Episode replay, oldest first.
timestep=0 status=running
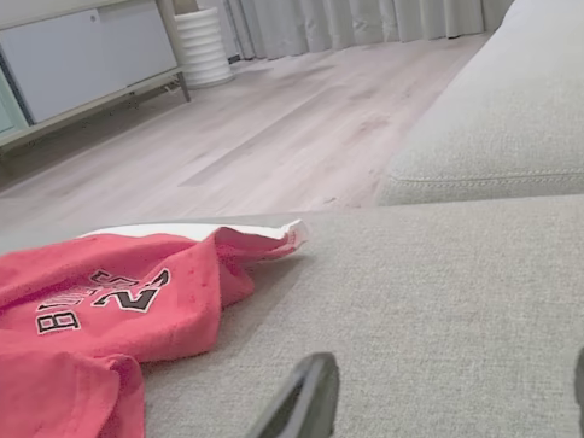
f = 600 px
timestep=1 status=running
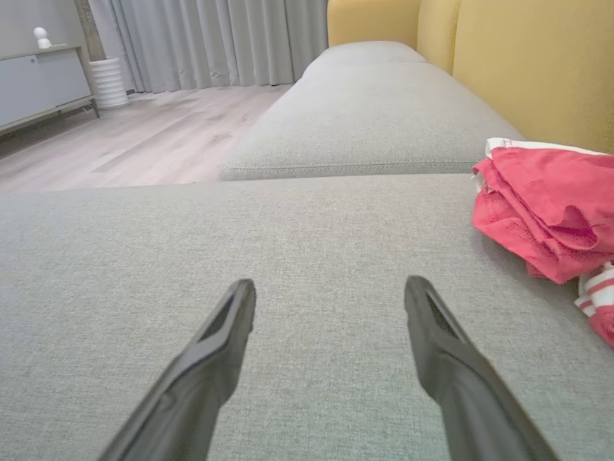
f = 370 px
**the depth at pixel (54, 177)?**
About 71.9 inches

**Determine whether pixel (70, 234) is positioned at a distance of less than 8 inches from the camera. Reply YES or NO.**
NO

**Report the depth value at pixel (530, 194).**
About 9.5 inches

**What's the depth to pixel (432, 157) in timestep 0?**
About 24.3 inches

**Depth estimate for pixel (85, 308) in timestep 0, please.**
About 12.4 inches

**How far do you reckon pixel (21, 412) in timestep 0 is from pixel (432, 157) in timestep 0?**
About 18.2 inches

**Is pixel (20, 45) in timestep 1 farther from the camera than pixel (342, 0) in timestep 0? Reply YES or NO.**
NO

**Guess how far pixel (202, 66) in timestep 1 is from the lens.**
About 148.7 inches

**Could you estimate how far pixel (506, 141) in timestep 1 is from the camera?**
About 11.9 inches

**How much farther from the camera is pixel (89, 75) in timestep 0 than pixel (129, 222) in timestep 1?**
96.8 inches

